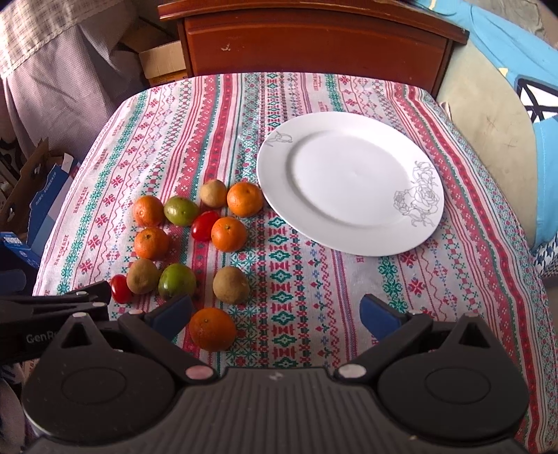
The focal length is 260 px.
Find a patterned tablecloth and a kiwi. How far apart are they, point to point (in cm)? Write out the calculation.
Patterned tablecloth: pixel (314, 297), depth ≈ 20.0 cm
Kiwi: pixel (231, 285), depth ≈ 18.4 cm
Offset in the image plane ≈ 6.4 cm
Depth offset = 20.0 − 18.4 = 1.6 cm
Straight-line distance = √(offset in the image plane² + depth offset²) = √(6.4² + 1.6²) = 6.6 cm
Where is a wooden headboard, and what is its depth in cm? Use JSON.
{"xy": [314, 42], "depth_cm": 31.8}
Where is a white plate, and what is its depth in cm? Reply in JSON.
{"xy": [349, 182], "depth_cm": 25.9}
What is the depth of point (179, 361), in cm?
6.0
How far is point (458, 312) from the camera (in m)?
0.181
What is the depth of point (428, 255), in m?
0.218
